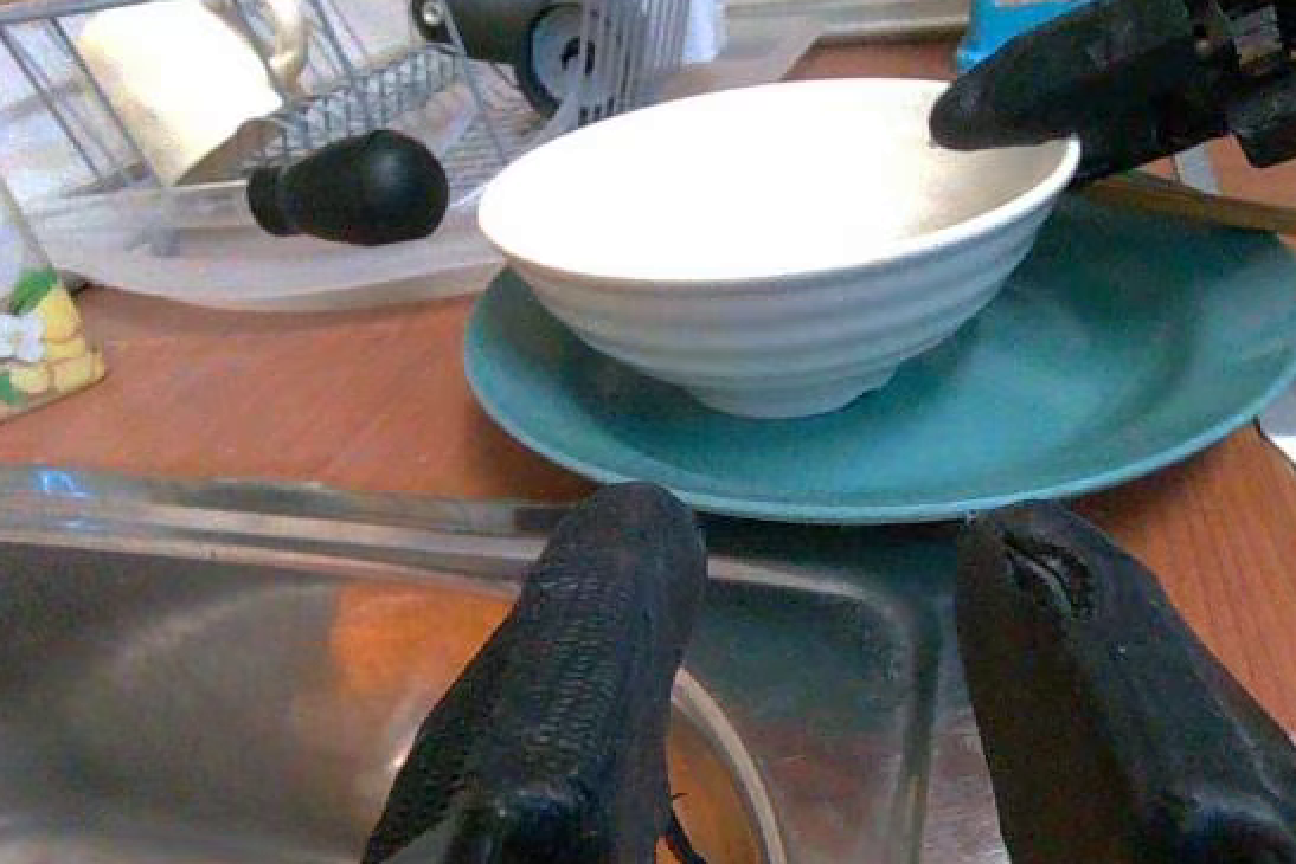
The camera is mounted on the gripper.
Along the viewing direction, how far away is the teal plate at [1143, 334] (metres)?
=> 0.268
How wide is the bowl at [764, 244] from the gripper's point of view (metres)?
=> 0.123
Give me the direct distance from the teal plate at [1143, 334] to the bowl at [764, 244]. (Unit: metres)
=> 0.118
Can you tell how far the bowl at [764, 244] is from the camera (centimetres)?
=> 30.9
